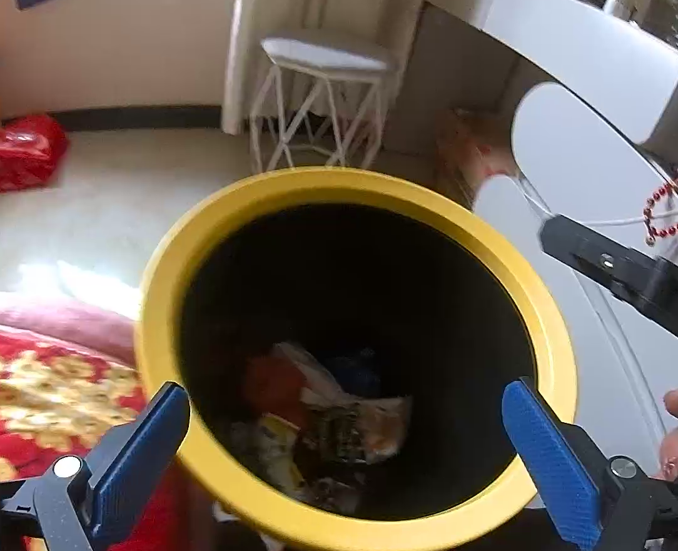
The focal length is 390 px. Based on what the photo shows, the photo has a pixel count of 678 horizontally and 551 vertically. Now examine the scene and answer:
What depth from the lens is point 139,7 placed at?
86.4cm

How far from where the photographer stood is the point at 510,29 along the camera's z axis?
56.4 cm

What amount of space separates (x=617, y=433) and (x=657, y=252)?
8.80 inches

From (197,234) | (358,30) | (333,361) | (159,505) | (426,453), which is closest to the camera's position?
(159,505)

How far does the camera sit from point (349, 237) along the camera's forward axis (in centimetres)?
31.9

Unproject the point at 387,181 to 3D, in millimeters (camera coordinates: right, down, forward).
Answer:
(39, -76, 303)

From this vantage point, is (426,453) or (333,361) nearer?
(426,453)

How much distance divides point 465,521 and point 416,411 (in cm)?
22.8

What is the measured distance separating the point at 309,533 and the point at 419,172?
131.4 centimetres

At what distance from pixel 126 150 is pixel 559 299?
1.299 m

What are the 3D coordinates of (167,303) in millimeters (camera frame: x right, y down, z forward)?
(-91, 15, 189)

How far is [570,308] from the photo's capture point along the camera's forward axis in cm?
46.7

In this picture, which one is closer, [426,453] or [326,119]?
[426,453]

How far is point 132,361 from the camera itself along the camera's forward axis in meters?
0.205

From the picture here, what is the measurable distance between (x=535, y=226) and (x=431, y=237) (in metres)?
0.341

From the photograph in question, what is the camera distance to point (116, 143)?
3.708 feet

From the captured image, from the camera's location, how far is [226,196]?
0.251m

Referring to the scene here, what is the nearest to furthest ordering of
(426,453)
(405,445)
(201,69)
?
1. (426,453)
2. (405,445)
3. (201,69)

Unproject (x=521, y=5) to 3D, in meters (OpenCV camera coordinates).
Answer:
(0.335, -0.498, 0.520)

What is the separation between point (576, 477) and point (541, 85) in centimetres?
63.5

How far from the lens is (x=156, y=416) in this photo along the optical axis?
8.9 centimetres

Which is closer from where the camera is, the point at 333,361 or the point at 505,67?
the point at 333,361

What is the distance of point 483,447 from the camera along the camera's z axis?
24.9 cm
